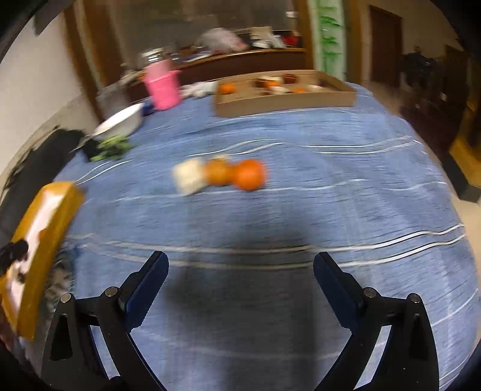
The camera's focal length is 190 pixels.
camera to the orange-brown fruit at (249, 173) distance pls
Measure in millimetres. It's roughly 180 millimetres from the lens.
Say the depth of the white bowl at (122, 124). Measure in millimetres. That's 346 millimetres.
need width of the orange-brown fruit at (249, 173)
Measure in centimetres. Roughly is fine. Best guess: 3 centimetres.
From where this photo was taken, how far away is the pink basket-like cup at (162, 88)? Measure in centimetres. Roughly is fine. I'd estimate 40 centimetres.
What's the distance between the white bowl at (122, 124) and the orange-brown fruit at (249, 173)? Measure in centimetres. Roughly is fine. I'd say 36 centimetres.
